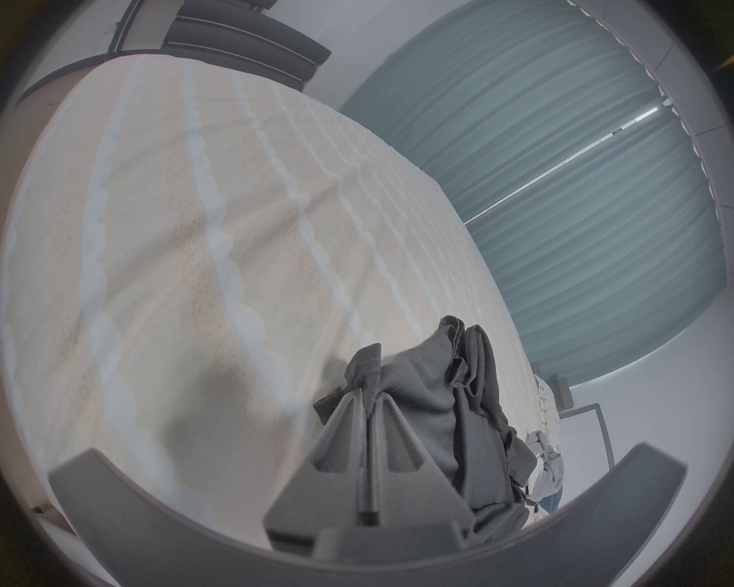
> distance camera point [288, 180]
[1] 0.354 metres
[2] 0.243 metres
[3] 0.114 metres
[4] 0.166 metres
4
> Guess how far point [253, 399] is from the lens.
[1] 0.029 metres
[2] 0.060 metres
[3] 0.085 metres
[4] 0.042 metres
3
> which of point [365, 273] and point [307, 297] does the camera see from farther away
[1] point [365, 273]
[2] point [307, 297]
1
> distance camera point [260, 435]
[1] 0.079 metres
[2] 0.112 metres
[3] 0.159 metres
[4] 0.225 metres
1
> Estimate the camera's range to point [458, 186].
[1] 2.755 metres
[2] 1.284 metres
2
